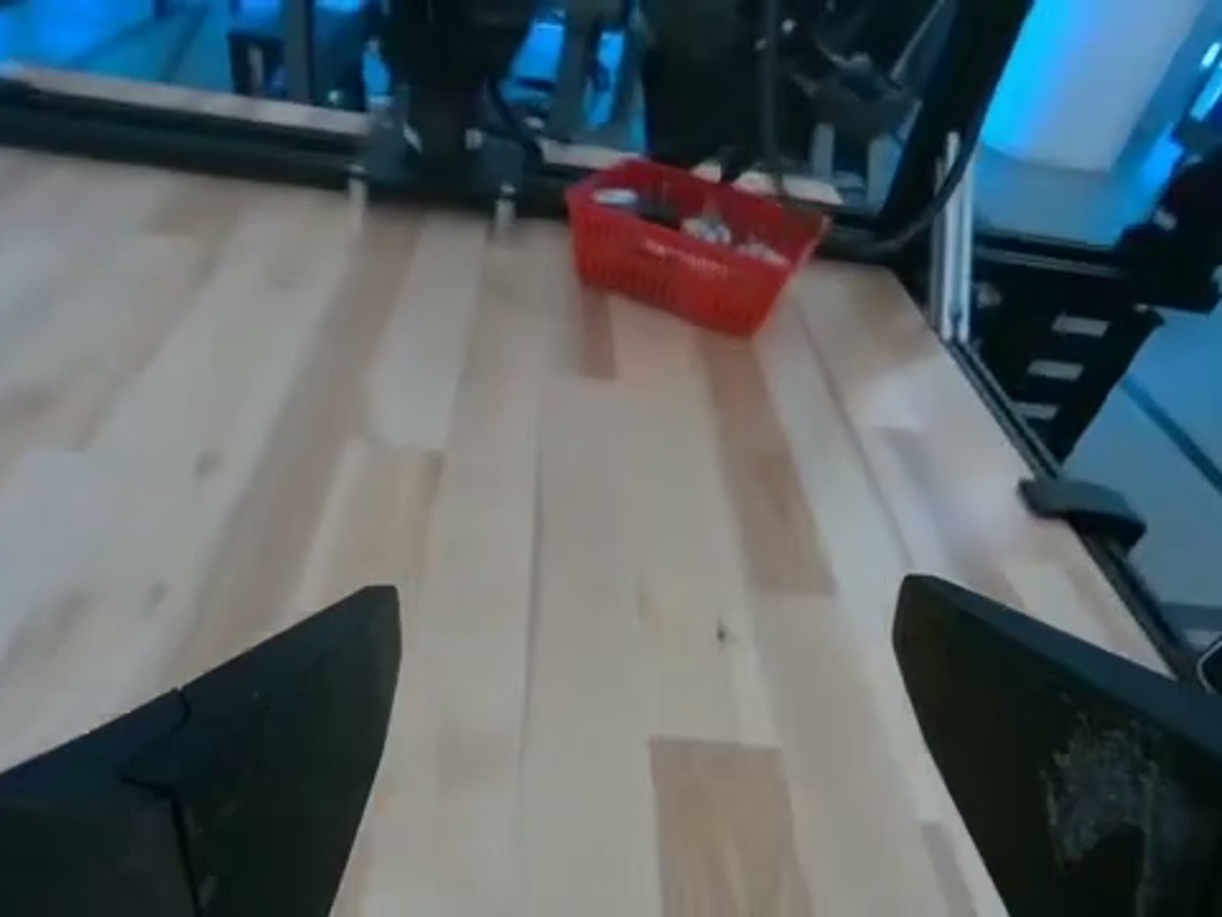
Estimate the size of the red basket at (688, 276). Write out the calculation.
True size ≈ 14.3 cm
Edges: (569, 209), (788, 278)
Size in pixels = √((788 − 569)² + (278 − 209)²) = 230 px
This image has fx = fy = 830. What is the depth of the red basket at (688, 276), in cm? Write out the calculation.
Distance = focal length × true size ÷ size in pixels = 830 × 14.3 ÷ 230 = 51.6 cm
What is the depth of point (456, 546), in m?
0.34
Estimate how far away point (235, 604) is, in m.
0.30
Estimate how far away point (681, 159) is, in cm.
53.3
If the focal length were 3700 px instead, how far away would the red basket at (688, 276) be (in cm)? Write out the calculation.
Distance = focal length × true size ÷ size in pixels = 3700 × 14.3 ÷ 230 = 230.0 cm
